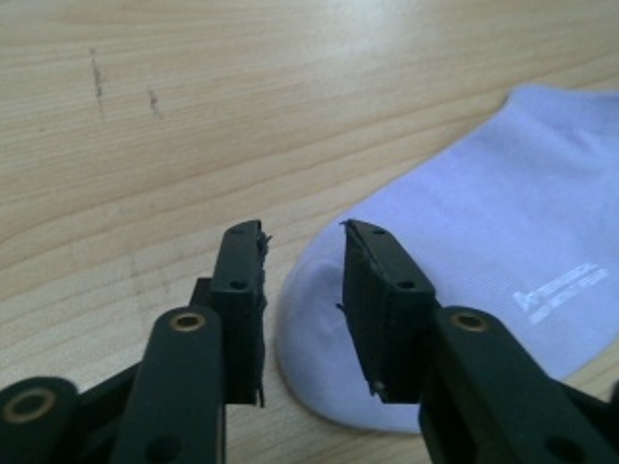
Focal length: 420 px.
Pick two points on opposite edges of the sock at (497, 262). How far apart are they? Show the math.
Real size ≈ 8.2 cm
Edges: (425, 163), (575, 370)
Size in pixels = √((575 − 425)² + (370 − 163)²) = 256 px
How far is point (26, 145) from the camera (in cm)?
16.0
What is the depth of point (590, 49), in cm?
19.5
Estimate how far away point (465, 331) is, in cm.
6.4
